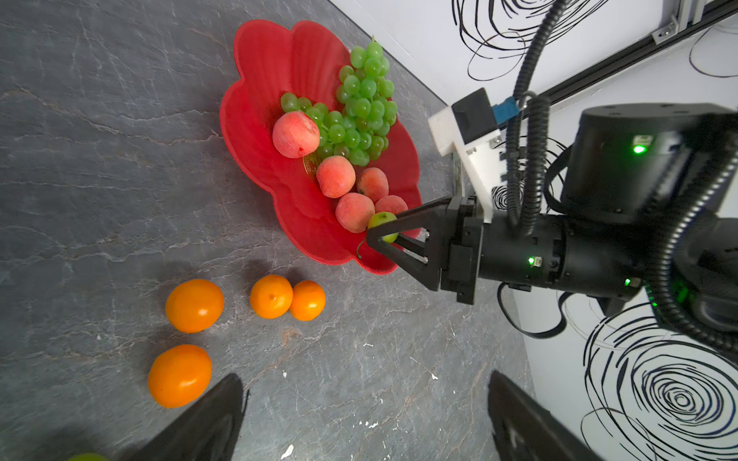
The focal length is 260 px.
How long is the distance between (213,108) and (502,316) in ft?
2.058

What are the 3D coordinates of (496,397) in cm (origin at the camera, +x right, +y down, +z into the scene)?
(4.3, 5.2, 8.8)

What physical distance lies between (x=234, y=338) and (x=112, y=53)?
0.213 meters

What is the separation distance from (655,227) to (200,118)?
338 mm

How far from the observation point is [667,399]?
1.715 feet

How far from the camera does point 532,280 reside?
208 mm

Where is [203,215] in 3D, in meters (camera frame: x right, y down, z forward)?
(-0.130, -0.011, 0.205)

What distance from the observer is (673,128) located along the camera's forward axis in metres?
0.140

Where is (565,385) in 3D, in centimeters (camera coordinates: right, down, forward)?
(47.1, 34.8, 63.2)

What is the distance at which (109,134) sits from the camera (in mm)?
176

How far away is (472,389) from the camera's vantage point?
428 mm

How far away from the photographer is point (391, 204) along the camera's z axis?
0.295 metres

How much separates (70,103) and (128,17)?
0.278 feet

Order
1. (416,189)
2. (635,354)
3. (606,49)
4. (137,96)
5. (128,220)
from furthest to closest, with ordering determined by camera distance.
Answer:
(606,49)
(635,354)
(416,189)
(137,96)
(128,220)

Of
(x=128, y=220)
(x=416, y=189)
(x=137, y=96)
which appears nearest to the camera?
(x=128, y=220)

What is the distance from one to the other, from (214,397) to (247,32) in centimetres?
24.8

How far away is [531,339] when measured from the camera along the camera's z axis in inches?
27.15

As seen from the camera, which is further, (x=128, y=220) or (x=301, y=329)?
(x=301, y=329)

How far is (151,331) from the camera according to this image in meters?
0.168

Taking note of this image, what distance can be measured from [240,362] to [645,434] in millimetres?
801

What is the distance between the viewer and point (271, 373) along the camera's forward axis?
213 mm

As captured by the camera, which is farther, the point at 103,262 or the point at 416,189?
the point at 416,189

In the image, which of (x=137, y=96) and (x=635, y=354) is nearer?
(x=137, y=96)
